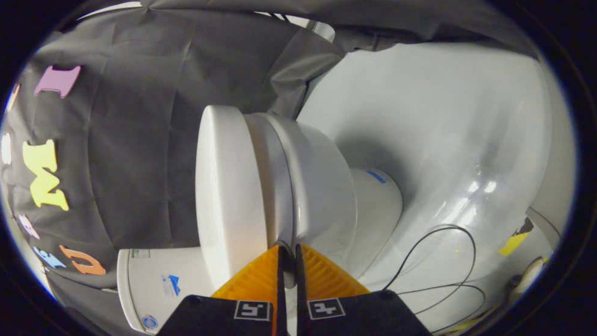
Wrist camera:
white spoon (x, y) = can't see any white spoon
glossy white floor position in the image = (442, 130)
